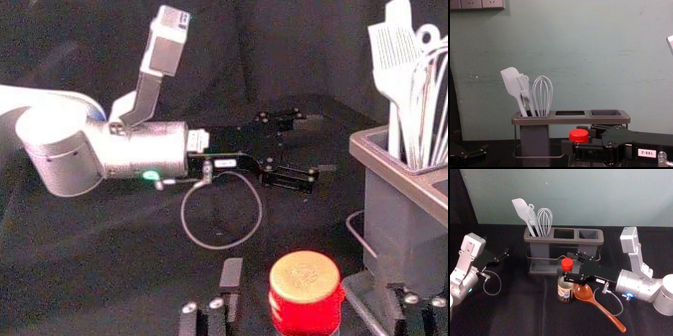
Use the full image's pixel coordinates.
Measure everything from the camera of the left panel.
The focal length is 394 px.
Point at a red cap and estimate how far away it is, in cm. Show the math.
Location: (305, 294)
Edge pixels: (269, 297), (344, 297)
Span in the image = 344 − 269 = 75 px
True span ≈ 3.0 cm
Distance from the camera = focal length × true span / span in the image = 394 × 3.0 / 75 = 15.8 cm
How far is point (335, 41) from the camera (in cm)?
86.1
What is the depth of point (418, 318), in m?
0.127
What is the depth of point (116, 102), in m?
0.359
